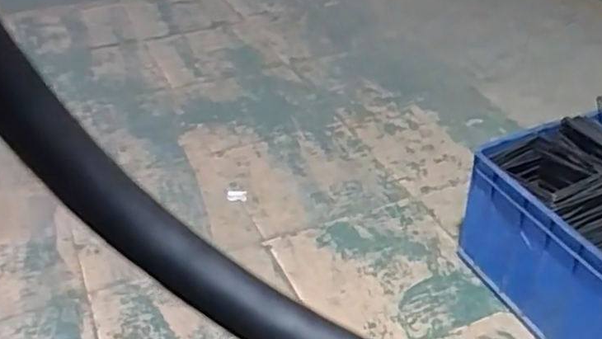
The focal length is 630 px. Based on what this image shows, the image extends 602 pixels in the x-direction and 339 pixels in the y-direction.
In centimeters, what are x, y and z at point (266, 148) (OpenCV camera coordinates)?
(-11.6, -7.0, 217.2)

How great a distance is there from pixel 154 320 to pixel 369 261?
58.6cm

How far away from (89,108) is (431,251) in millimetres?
1414

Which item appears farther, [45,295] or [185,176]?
[185,176]

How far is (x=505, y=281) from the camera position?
1.592 m

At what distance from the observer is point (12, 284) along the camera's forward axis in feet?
5.421

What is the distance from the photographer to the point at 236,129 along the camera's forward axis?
226.6 cm

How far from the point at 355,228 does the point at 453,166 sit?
45.8 cm

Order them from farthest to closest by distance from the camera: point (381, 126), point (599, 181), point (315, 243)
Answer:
point (381, 126), point (315, 243), point (599, 181)

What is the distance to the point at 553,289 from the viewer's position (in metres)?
1.444

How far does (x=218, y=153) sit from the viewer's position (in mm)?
2175

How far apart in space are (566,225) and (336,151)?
0.948m

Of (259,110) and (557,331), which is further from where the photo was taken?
(259,110)

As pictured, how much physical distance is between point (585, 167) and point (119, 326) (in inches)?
47.01

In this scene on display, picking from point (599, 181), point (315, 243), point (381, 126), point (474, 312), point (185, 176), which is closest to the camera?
point (599, 181)

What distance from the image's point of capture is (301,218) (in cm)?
189.5

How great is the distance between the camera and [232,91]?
244.5 cm

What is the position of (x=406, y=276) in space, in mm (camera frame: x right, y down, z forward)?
(284, 288, 1677)

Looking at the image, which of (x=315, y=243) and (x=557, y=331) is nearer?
(x=557, y=331)

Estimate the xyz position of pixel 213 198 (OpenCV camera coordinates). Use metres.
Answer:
(-0.273, 0.093, 1.981)

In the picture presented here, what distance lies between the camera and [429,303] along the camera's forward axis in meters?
1.604

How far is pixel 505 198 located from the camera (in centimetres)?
150.6

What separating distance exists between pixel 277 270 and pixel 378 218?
1.160 feet
